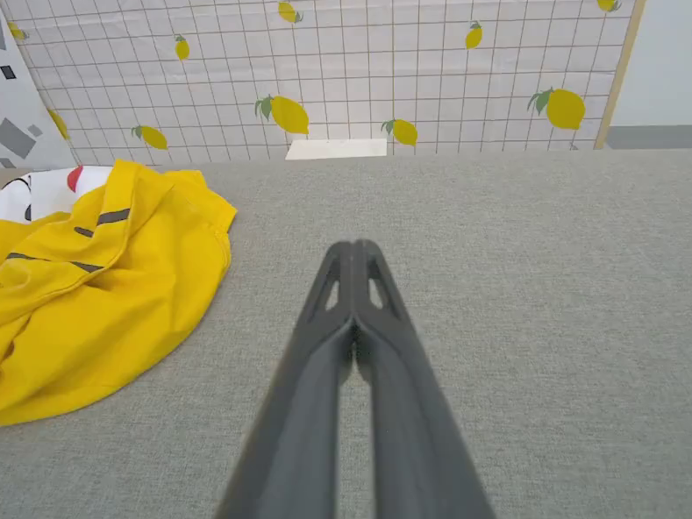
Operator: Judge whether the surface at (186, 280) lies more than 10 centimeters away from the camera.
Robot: Yes.
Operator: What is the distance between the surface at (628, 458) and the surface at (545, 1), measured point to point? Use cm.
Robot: 81.1
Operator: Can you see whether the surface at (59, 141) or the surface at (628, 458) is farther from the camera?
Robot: surface at (59, 141)
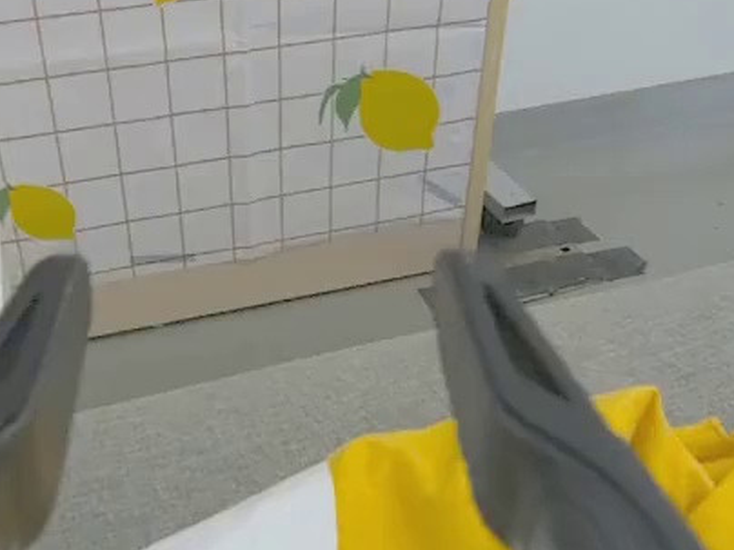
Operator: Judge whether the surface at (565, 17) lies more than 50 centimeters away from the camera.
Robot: Yes.
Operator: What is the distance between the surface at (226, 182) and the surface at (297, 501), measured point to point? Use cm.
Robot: 59.6
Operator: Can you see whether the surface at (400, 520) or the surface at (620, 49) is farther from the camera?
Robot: surface at (620, 49)
